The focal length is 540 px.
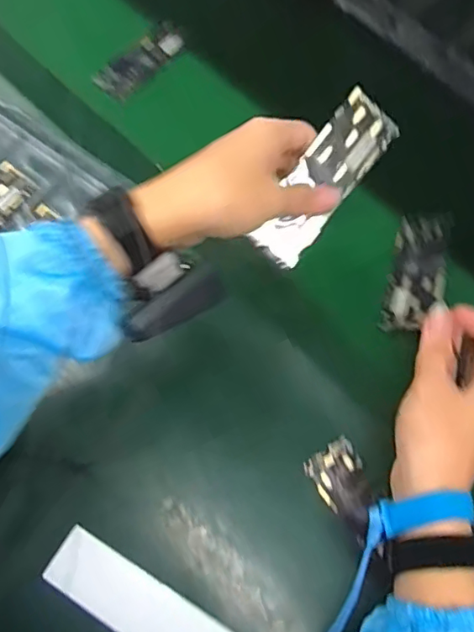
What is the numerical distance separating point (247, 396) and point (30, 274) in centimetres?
22.2

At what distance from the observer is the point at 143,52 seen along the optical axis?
0.620 m

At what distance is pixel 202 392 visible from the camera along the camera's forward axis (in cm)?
46.9

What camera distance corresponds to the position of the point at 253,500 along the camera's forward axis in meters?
0.418

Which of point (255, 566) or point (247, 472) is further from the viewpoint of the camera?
point (247, 472)

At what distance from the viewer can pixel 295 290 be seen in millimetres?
487

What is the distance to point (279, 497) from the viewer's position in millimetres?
418

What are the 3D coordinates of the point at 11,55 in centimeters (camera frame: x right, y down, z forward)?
(-24.2, -27.0, 60.6)

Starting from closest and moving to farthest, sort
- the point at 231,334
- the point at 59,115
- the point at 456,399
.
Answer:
the point at 456,399 < the point at 231,334 < the point at 59,115

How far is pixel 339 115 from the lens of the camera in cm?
42.0

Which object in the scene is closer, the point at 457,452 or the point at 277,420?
the point at 457,452

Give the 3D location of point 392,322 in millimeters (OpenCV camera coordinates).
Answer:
(134, 9, 483)

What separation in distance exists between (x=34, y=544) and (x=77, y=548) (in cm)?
4.5

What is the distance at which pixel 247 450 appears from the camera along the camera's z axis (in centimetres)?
44.3

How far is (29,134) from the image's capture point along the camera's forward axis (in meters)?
0.557

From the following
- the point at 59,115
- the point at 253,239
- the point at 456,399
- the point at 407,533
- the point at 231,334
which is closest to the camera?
the point at 407,533

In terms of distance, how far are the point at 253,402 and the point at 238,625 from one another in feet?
0.594

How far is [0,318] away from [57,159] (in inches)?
11.48

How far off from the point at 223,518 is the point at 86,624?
5.22 inches

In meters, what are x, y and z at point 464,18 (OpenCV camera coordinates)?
(0.235, -0.302, 0.644)

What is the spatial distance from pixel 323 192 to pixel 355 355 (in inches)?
5.49

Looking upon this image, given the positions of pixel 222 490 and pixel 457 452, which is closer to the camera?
pixel 457 452

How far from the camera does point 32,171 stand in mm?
544
